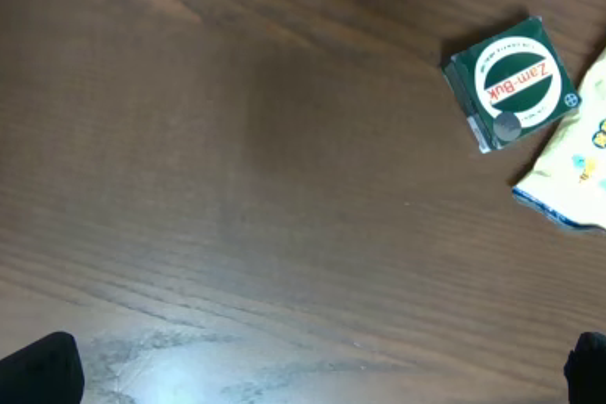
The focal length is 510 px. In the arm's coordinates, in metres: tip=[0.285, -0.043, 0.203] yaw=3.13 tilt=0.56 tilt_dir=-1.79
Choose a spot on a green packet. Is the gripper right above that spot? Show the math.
Green packet: pixel (506, 74)
Spot straight below the gripper: (271, 270)
Offset right in the image ≈ 0.138 m
Offset up in the image ≈ 0.119 m
Image right, in the arm's axes = (cos(yaw), sin(yaw)) = (cos(3.13), sin(3.13)) = (-1.000, 0.012)
Image up, in the arm's axes = (-sin(yaw), cos(yaw)) = (-0.012, -1.000)
Move = offset right × image right + offset up × image up = 0.138 × (-1.000, 0.012) + 0.119 × (-0.012, -1.000) = (-0.139, -0.117) m
Goal = tip + move = (0.285, -0.043) + (-0.139, -0.117) = (0.146, -0.160) m
Length of the move = √((-0.139)² + (-0.117)²) = 0.182 m
Lined up (within 0.02 m)? 0.182 ≥ 0.02, so no
